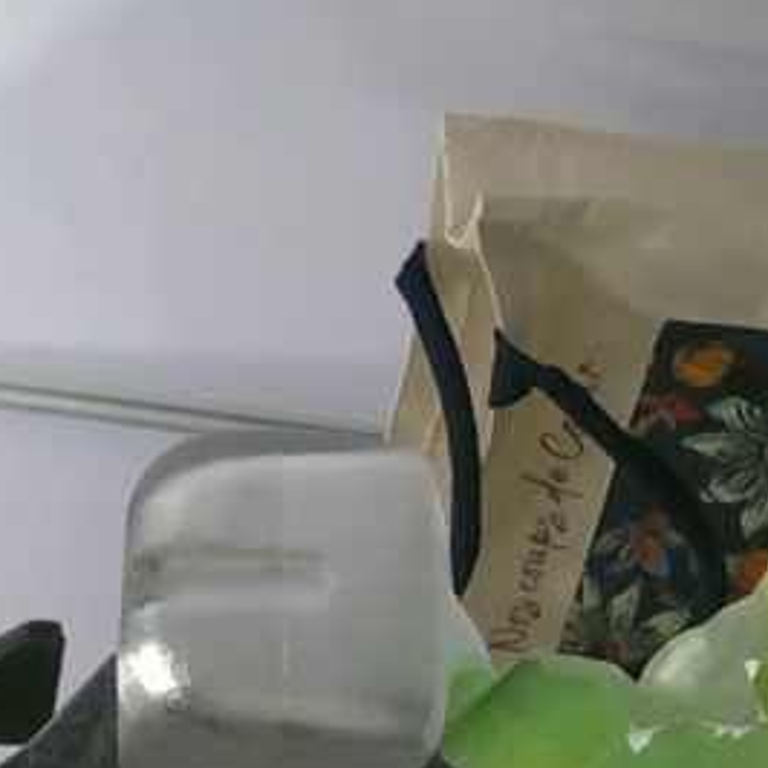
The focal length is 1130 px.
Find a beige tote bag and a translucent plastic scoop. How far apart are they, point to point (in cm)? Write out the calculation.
Beige tote bag: at (743, 301), depth ≈ 50.6 cm
Translucent plastic scoop: at (295, 642), depth ≈ 9.2 cm
Difference across the image ≈ 24.4 cm
Depth difference = 50.6 − 9.2 = 41.4 cm
Total distance = √(difference across the image² + depth difference²) = √(24.4² + 41.4²) = 48.1 cm
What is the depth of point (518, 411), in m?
0.525
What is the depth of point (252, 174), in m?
0.744
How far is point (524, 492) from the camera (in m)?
0.573
